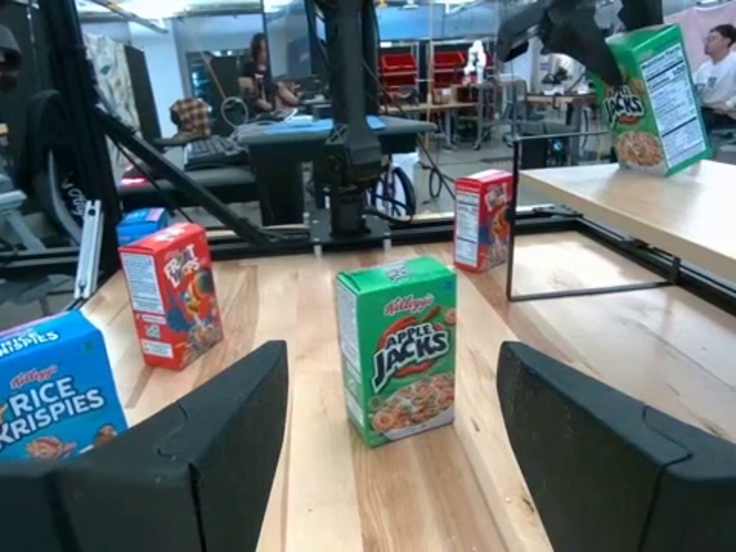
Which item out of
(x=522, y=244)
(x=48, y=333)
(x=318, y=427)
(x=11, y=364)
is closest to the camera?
(x=11, y=364)

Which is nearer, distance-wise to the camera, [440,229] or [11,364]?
[11,364]

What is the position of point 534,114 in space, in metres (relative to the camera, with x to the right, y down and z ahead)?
(1.429, -1.392, 4.334)

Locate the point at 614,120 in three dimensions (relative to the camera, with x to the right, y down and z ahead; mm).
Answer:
(238, -151, 488)

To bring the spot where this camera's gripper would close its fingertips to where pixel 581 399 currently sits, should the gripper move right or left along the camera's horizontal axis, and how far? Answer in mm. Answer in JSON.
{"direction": "right", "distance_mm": 26}

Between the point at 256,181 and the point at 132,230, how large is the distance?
2.216 ft

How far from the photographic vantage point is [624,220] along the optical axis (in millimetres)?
338

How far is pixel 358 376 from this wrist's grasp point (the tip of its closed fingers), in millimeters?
227

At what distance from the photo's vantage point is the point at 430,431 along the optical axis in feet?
1.190

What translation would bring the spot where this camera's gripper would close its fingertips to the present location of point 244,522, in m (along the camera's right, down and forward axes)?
(-0.026, 0.019, -0.033)

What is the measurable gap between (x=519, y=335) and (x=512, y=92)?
4.085 meters

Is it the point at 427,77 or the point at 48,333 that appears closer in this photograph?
the point at 48,333

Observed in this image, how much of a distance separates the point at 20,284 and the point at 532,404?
94.1 centimetres

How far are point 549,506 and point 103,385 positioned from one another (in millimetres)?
275

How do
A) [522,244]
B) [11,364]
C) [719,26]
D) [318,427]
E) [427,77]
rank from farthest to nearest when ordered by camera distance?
[427,77] → [719,26] → [522,244] → [318,427] → [11,364]

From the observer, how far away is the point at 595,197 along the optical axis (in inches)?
15.32

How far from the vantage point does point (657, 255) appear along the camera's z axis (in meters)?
0.654

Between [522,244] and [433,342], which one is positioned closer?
[433,342]

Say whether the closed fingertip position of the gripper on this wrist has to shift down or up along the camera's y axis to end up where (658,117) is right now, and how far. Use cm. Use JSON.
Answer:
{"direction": "up", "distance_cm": 15.8}

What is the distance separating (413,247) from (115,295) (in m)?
0.426

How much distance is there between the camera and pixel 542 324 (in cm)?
51.6

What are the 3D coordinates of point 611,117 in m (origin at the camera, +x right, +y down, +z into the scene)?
(0.237, -0.155, 0.492)

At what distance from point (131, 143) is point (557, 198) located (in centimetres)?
58.5

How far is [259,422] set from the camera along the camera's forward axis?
0.268 feet

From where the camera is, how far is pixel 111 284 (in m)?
0.661

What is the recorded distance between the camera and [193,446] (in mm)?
61

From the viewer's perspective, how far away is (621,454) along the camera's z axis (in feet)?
0.216
